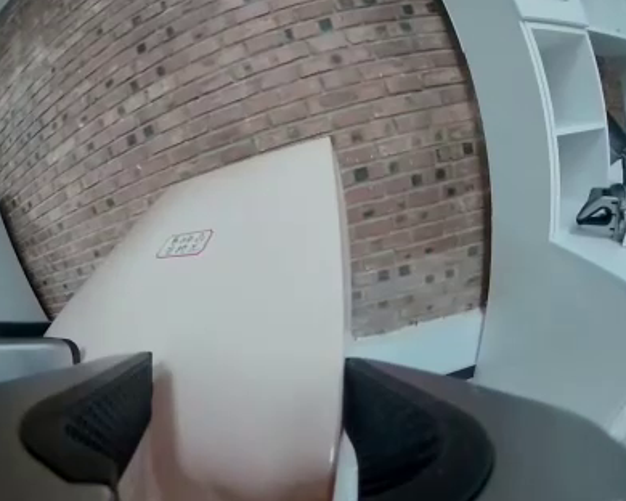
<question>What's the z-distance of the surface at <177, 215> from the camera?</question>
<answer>From the lens, the surface at <177, 215> is about 5.8 inches away.</answer>
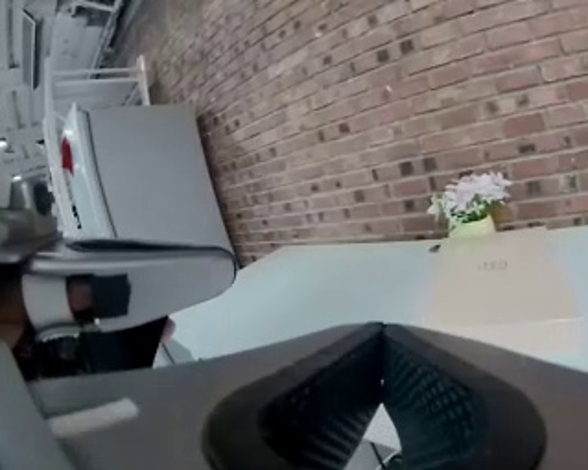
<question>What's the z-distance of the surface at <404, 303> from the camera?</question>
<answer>From the lens, the surface at <404, 303> is about 21.3 inches away.</answer>
